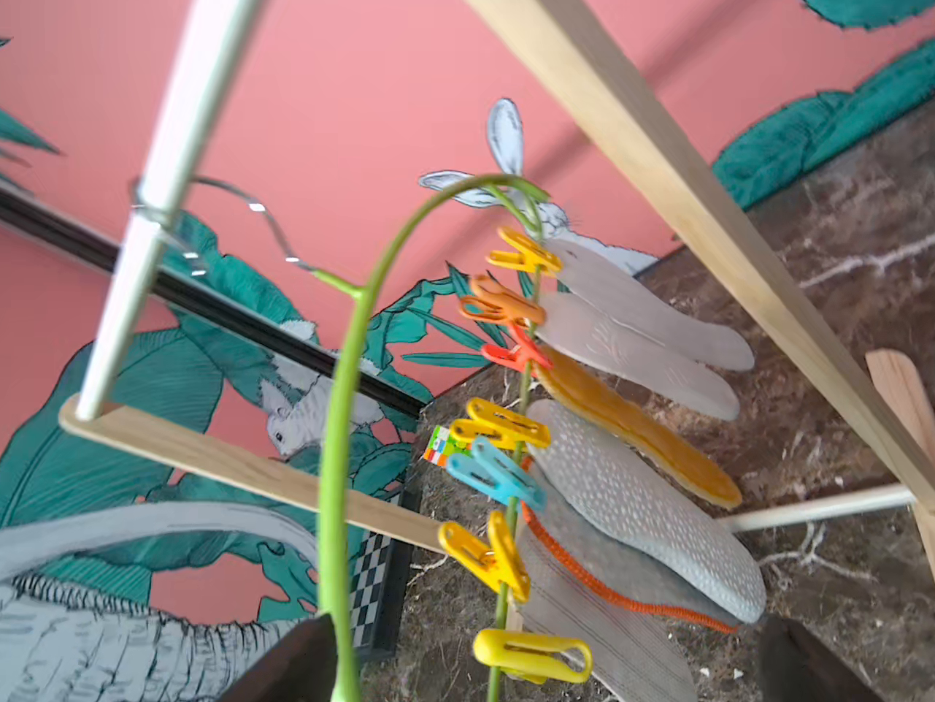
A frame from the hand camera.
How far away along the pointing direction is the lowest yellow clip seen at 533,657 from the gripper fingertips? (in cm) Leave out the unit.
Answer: 7
